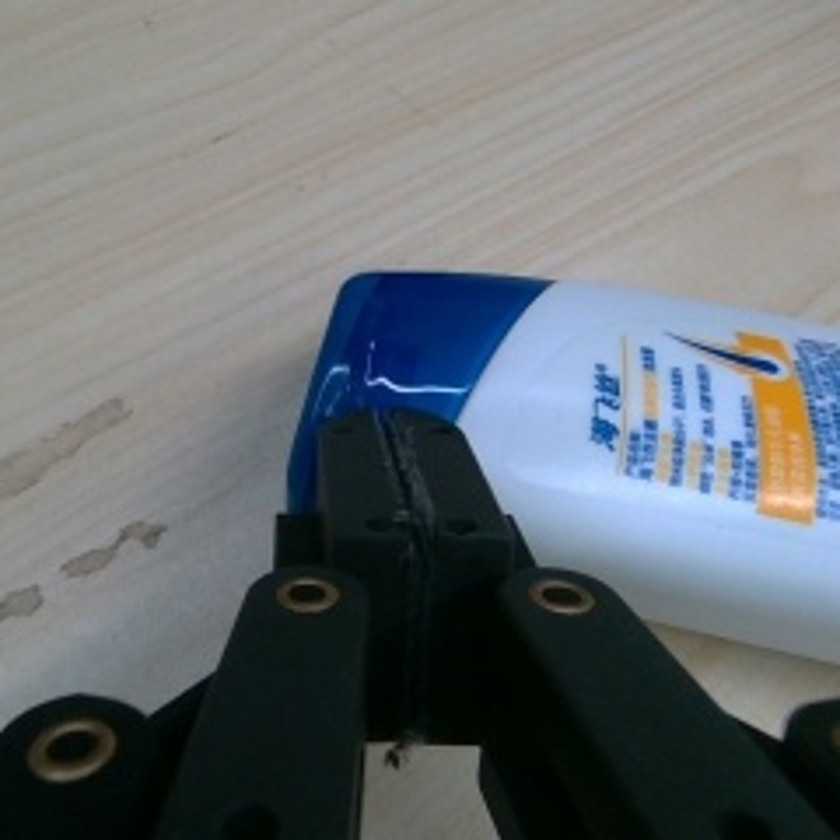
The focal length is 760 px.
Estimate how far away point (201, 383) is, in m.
0.154
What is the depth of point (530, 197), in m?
0.182
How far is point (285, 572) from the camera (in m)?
0.075
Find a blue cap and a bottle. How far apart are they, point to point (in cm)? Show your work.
Blue cap: pixel (418, 323), depth ≈ 10.6 cm
Bottle: pixel (785, 470), depth ≈ 10.6 cm
Gap across the image ≈ 5.6 cm
Depth gap = 10.6 − 10.6 = 0.0 cm
Total distance = √(gap across the image² + depth gap²) = √(5.6² + 0.0²) = 5.6 cm
